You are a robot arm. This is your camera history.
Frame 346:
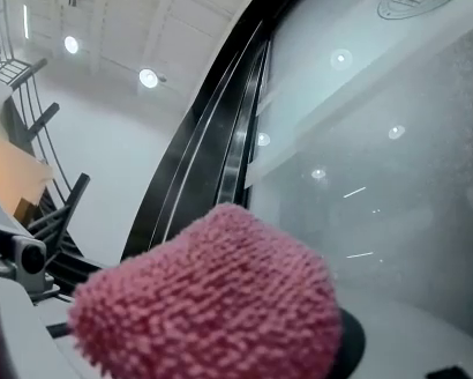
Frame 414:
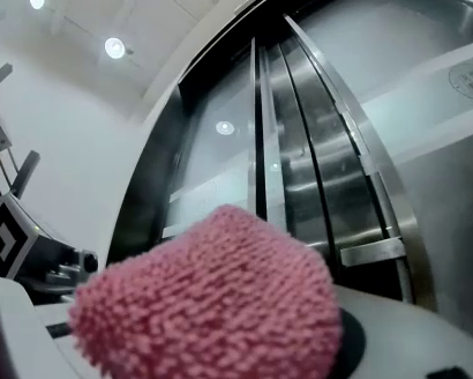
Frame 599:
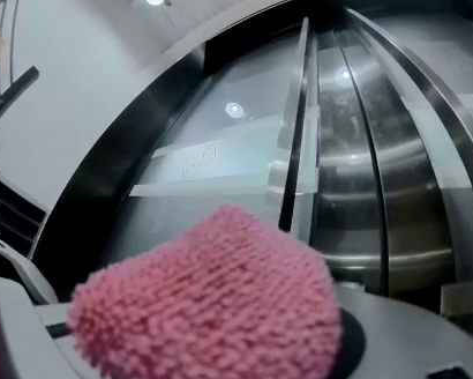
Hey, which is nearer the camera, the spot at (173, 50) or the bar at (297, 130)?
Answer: The bar at (297, 130)
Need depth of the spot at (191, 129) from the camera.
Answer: Approx. 2.2 ft
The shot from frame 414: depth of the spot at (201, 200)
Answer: Approx. 2.3 ft
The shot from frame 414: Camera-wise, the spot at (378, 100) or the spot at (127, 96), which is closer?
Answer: The spot at (378, 100)
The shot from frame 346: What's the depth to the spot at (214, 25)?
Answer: Approx. 10.1 ft
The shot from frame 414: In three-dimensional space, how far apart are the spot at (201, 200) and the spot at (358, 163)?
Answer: Approx. 1.9 ft
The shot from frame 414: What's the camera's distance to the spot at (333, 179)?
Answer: Approx. 1.1 ft
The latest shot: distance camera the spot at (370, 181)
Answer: Approx. 0.7 ft
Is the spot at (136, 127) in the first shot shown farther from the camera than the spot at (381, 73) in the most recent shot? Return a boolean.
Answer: True
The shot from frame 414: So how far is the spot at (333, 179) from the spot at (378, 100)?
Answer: Approx. 0.8 ft
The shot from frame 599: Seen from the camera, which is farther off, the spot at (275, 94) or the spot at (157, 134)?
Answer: The spot at (157, 134)
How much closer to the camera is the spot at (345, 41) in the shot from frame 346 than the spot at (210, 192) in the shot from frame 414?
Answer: 1.7 ft
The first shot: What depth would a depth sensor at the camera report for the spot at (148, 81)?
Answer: Approx. 12.3 ft
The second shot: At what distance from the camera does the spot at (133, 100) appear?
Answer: Approx. 14.0 ft
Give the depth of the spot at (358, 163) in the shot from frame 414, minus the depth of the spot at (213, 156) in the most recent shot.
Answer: -0.6 ft
